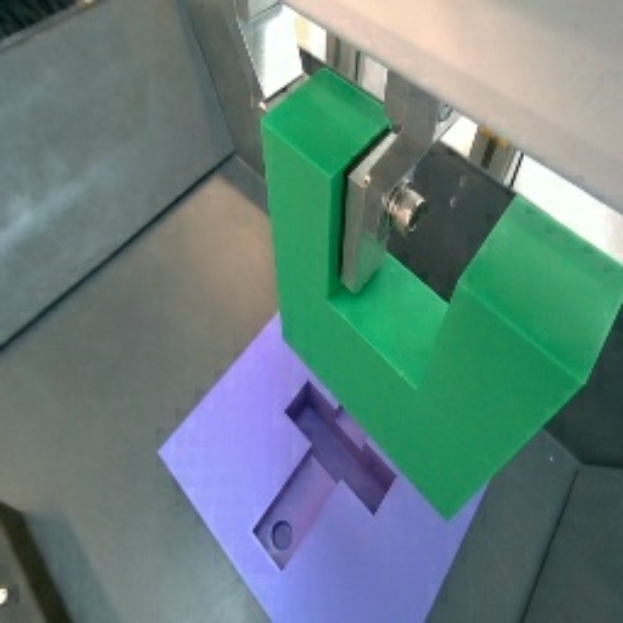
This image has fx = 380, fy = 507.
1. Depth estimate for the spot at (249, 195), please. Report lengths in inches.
21.6
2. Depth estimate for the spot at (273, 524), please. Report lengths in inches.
13.0
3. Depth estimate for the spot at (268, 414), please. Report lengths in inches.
13.9
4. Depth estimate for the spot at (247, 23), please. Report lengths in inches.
4.7
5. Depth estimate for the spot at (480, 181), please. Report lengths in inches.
13.8
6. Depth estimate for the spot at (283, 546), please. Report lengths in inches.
13.1
